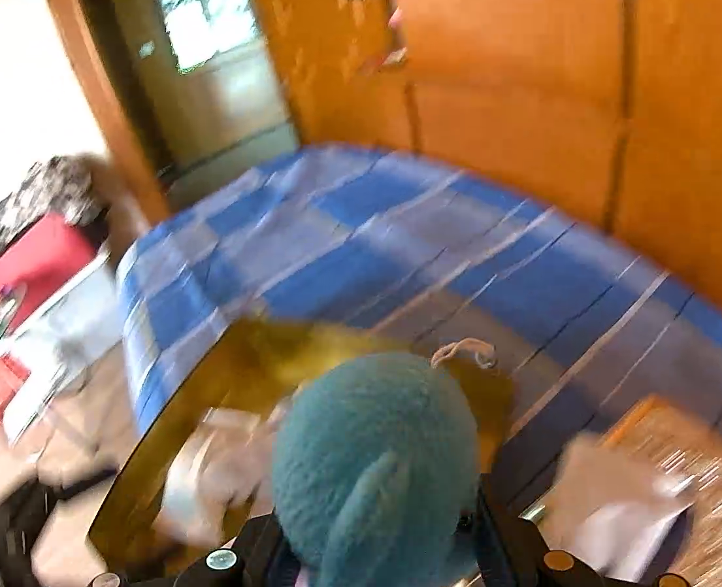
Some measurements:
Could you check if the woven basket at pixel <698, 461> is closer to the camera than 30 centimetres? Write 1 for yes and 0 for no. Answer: 1
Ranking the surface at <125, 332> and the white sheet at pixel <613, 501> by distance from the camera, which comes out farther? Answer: The surface at <125, 332>.
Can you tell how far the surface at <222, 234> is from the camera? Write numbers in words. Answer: Sixty-seven centimetres.
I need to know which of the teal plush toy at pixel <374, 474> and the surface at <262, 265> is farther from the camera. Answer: The surface at <262, 265>.
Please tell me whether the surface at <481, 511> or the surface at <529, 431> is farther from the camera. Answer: The surface at <529, 431>.
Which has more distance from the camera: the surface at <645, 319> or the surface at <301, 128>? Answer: The surface at <301, 128>.
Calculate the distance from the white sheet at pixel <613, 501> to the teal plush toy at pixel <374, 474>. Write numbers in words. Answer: Twelve centimetres.
